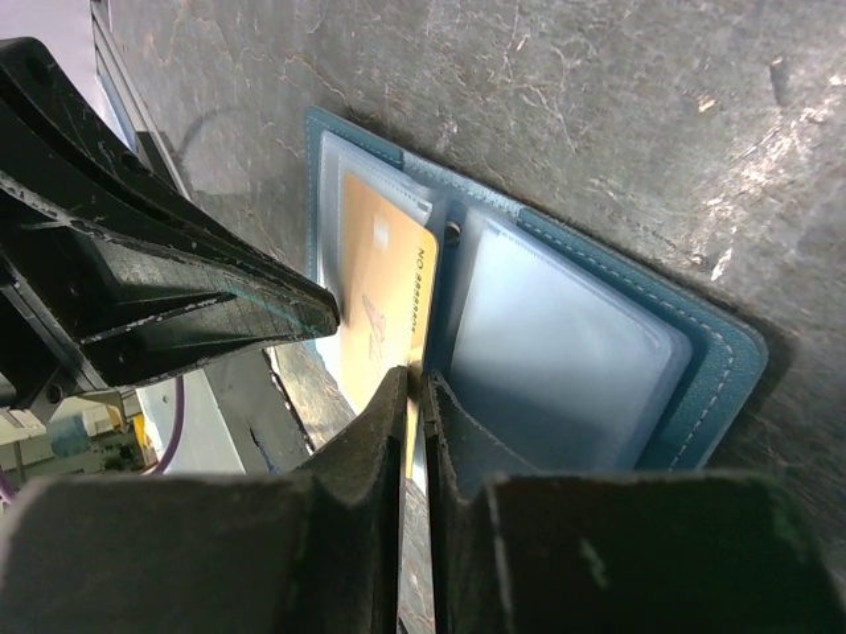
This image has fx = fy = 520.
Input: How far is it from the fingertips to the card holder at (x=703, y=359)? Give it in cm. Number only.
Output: 7.9
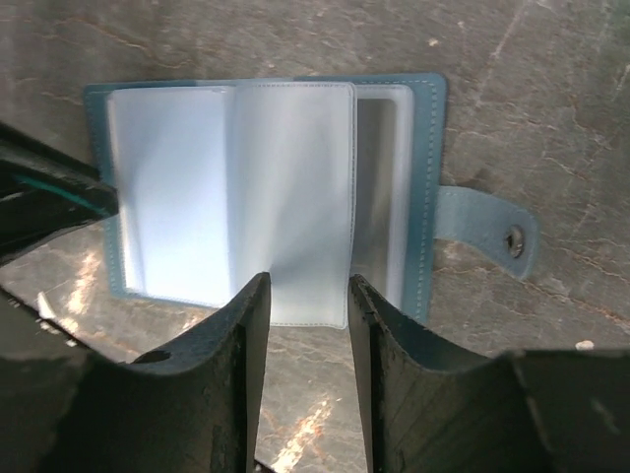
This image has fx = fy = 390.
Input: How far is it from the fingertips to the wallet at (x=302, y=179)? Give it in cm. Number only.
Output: 4.2
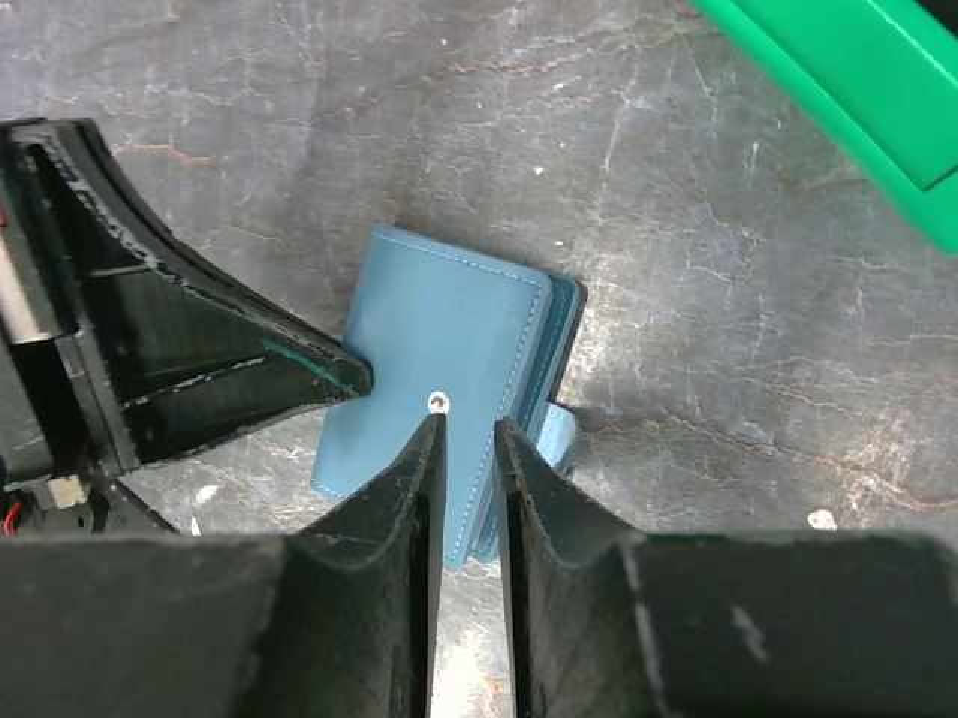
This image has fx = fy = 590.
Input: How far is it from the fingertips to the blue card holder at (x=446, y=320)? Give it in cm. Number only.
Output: 5.6
